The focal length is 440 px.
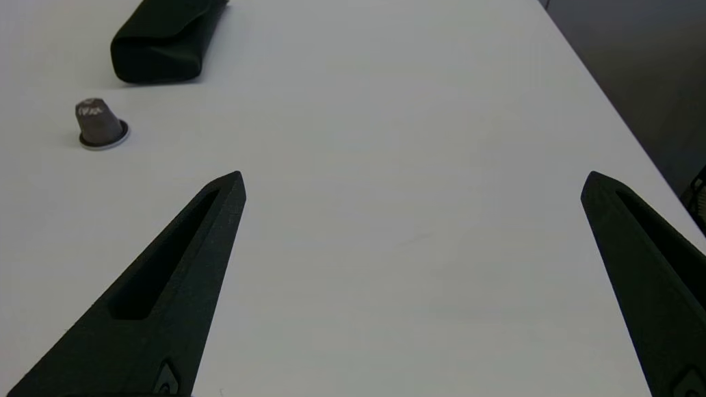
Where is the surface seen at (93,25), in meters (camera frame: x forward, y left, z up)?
(0.478, 0.274, 0.182)

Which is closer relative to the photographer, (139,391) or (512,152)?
(139,391)

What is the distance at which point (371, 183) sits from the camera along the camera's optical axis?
31.0 centimetres

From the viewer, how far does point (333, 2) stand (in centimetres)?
53.3

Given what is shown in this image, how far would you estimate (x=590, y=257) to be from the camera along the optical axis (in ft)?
0.868

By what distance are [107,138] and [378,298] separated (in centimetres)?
23.5

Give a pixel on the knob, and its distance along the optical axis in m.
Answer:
[98,124], 0.322 m

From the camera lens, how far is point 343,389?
208 mm

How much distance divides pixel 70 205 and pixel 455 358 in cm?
25.8

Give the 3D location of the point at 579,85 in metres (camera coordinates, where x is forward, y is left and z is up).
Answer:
(0.409, -0.214, 0.106)

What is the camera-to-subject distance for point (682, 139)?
0.774 metres

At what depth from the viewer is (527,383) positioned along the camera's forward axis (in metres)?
0.209

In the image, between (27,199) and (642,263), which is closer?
(642,263)

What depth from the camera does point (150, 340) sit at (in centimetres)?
7.5

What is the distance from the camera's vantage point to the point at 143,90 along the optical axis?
39.1 centimetres

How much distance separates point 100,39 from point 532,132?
1.401ft

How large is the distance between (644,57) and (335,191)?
618 mm

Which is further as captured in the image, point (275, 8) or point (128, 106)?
point (275, 8)
